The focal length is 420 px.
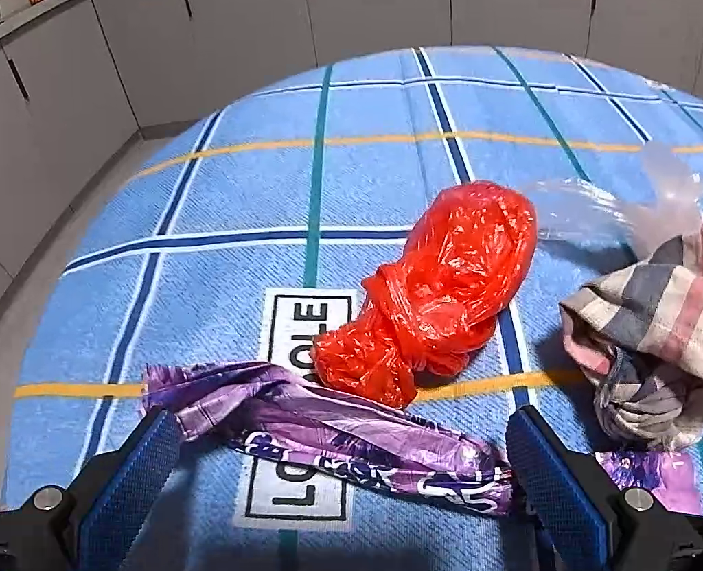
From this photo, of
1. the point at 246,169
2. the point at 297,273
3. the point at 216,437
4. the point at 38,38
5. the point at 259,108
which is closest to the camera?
the point at 216,437

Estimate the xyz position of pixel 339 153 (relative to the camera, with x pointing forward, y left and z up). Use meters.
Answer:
(0.239, 0.007, 0.077)

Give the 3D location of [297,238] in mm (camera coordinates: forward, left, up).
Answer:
(195, 25, 22)

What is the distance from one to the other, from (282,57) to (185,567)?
1.437 metres

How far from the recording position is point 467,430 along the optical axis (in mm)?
134

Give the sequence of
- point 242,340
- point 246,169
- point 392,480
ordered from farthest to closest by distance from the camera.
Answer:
point 246,169 > point 242,340 > point 392,480

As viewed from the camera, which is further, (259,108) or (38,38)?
(38,38)

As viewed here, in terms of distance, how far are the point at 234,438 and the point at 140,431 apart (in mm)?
47

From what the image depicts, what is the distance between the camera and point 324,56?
1.230 meters

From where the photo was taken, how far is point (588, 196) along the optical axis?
16.3cm

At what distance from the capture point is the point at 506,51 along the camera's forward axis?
345mm

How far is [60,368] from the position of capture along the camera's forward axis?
0.515 ft

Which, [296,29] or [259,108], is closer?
[259,108]

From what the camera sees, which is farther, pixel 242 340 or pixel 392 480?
pixel 242 340

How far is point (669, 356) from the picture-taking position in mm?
100

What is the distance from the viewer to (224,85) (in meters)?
1.367

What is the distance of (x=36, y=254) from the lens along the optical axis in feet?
3.754

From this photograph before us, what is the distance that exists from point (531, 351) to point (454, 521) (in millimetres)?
70

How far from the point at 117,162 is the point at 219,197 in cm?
159.1

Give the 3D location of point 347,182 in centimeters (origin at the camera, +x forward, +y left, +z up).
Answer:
(22.0, 0.2, 5.5)

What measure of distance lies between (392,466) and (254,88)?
4.926ft

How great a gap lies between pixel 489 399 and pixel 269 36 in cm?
139.2

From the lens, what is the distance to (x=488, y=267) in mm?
139
